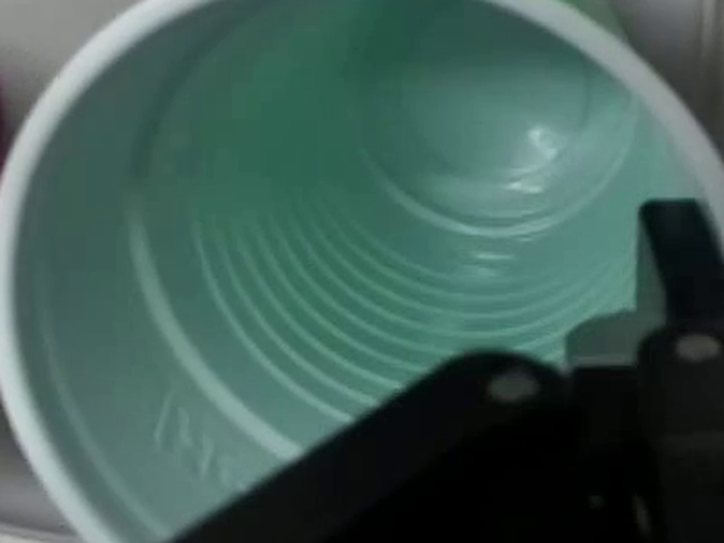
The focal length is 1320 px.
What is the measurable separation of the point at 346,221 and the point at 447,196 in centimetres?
2.4

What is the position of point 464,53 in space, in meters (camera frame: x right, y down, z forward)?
(0.019, -0.040, 0.241)

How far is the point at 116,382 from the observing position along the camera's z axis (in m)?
0.186

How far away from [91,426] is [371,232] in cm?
7.3

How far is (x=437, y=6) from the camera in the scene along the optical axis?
0.781 ft

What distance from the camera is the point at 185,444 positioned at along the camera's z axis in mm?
192

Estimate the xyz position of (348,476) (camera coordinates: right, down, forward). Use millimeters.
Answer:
(-1, 16, 110)

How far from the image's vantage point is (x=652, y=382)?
11.8cm

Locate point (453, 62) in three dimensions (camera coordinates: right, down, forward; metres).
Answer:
(0.017, -0.039, 0.242)

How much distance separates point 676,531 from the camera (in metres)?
0.092

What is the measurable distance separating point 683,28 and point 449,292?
8.6cm

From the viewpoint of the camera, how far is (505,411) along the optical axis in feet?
0.382

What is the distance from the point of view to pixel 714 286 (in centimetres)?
13.8

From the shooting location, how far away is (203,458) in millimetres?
193

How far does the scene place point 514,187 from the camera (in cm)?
24.9
